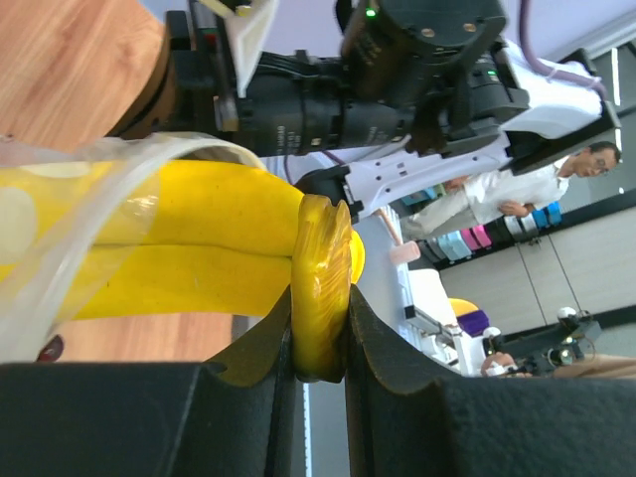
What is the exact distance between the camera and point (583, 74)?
37.2 cm

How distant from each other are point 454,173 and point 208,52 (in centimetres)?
34.7

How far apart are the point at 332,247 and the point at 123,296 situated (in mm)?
92

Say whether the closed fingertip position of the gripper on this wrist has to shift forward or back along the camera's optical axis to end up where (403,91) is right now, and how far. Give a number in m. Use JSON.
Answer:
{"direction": "forward", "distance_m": 0.048}

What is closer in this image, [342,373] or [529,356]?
[342,373]

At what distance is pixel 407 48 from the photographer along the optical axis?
0.551ft

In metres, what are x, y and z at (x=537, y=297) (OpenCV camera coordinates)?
(1.750, 0.463, 3.170)

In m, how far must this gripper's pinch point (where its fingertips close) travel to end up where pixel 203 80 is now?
0.114

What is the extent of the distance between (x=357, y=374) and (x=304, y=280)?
29mm

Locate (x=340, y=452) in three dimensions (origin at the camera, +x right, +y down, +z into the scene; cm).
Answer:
(2.1, 28.7, 52.4)

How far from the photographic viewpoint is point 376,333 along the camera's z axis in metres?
0.095

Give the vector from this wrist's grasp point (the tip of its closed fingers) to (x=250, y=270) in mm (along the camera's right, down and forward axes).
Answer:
(-30, -8, 13)

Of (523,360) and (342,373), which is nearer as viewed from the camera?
(342,373)

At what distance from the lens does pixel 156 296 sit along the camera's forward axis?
0.503ft

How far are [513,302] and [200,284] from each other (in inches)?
141.04

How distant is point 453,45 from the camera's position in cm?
16.5

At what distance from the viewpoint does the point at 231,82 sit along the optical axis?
18.5 cm

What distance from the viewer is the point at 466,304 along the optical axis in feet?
5.755

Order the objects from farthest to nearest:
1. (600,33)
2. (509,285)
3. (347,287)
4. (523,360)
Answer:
1. (509,285)
2. (523,360)
3. (600,33)
4. (347,287)

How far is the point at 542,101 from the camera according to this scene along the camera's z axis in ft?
1.030

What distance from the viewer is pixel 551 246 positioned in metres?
3.297

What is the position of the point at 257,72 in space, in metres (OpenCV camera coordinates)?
(-0.035, -0.089, 0.203)

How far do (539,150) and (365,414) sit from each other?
0.461 meters

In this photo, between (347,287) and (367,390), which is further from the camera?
(347,287)

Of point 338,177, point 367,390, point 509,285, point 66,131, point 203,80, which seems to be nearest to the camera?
point 367,390

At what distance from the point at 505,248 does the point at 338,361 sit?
3861mm

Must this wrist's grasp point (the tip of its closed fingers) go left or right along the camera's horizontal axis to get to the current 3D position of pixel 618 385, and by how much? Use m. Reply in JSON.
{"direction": "right", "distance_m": 0.026}
